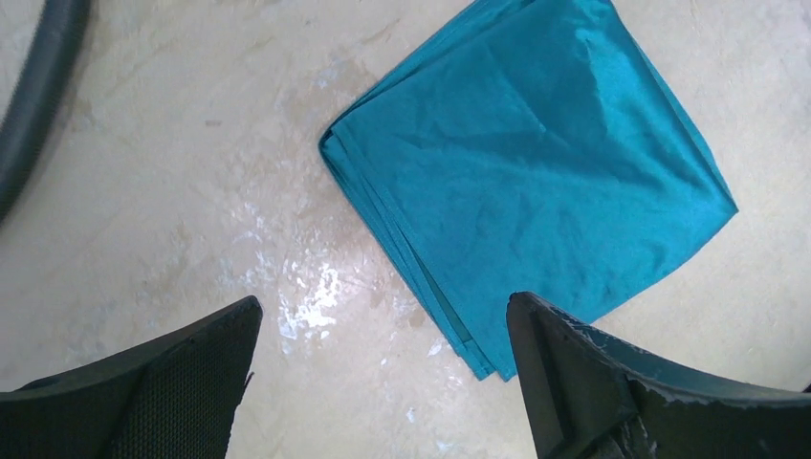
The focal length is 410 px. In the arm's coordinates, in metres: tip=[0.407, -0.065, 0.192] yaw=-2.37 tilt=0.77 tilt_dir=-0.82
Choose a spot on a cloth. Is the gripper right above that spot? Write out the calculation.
Cloth: at (519, 160)
Where the gripper would land: (397, 251)
Error right in the image ~ 0.096 m
Error up in the image ~ 0.073 m
Image right, in the arm's axes = (cos(yaw), sin(yaw)) = (cos(-2.37), sin(-2.37)) = (-0.717, -0.697)
Image up, in the arm's axes = (-sin(yaw), cos(yaw)) = (0.697, -0.717)
Move = error right * image right + error up * image up = 0.096 * (-0.717, -0.697) + 0.073 * (0.697, -0.717) = (-0.018, -0.119) m
New position = tip + move = (0.407, -0.065) + (-0.018, -0.119) = (0.389, -0.184) m
Distance to move = sqrt((-0.018)**2 + (-0.119)**2) = 0.120 m
Lined up (within 0.02 m)? 0.120 >= 0.02, so no
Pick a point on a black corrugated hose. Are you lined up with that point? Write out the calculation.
Black corrugated hose: at (43, 80)
Where the gripper would land: (397, 251)
Error right in the image ~ -0.245 m
Error up in the image ~ 0.122 m
Image right, in the arm's axes = (cos(yaw), sin(yaw)) = (cos(-2.37), sin(-2.37)) = (-0.717, -0.697)
Image up, in the arm's axes = (-sin(yaw), cos(yaw)) = (0.697, -0.717)
Move = error right * image right + error up * image up = -0.245 * (-0.717, -0.697) + 0.122 * (0.697, -0.717) = (0.261, 0.083) m
New position = tip + move = (0.407, -0.065) + (0.261, 0.083) = (0.668, 0.018) m
Distance to move = sqrt(0.261**2 + 0.083**2) = 0.274 m
Lined up (within 0.02 m)? 0.274 >= 0.02, so no
